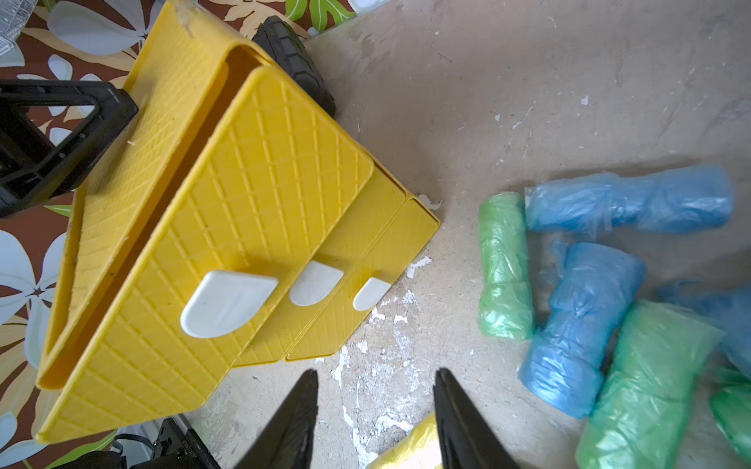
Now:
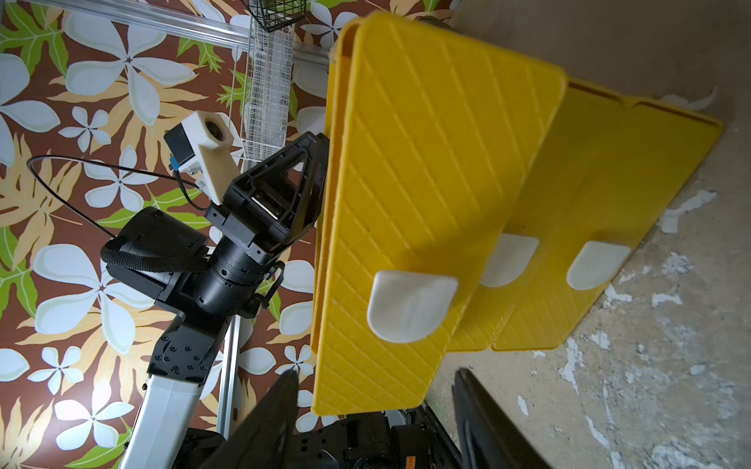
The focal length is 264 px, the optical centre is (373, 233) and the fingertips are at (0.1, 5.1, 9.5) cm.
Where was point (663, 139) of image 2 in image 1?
[417, 222]
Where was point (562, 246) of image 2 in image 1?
[355, 279]
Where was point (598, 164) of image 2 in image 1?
[387, 228]
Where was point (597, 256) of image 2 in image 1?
[374, 287]
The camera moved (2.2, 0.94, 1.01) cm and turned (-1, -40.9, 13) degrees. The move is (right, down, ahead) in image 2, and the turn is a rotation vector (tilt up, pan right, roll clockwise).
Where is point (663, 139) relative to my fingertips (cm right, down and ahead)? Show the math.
Match in image 1: (417, 222)
Lens distortion: small, but non-square pixels can throw off triangulation
Depth: about 14.7 cm
Right of the camera: about 16.2 cm
Down from the camera: about -4.9 cm
From the fingertips = (right, down, depth) - fingertips = (16.2, -4.9, 14.7) - (0.1, 5.1, 9.5) = (16.1, -10.0, 5.2) cm
Would closing now pinch that exact spot? no
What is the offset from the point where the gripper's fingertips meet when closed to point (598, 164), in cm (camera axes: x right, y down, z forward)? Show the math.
Match in image 1: (387, 228)
Lens distortion: small
Without the rotation = (387, 228) rotated by (1, 40.9, -13) degrees = (622, 188)
Parallax in x = 622 - 598 = 24 px
Pixels from centre = 622 - 373 = 249 px
Depth = (focal length * move right - pixels from centre * move ahead) / parallax = (264 * 2.2 - 249 * 1.01) / 24 = (580.8 - 251.49) / 24 = 329.31 / 24 = 13.7 cm
Right of the camera: about 11.7 cm
Down from the camera: about -3.4 cm
From the fingertips = (right, down, depth) - fingertips = (11.7, -3.4, 13.7) - (0.1, 5.1, 9.5) = (11.6, -8.5, 4.2) cm
Would closing now pinch that exact spot? no
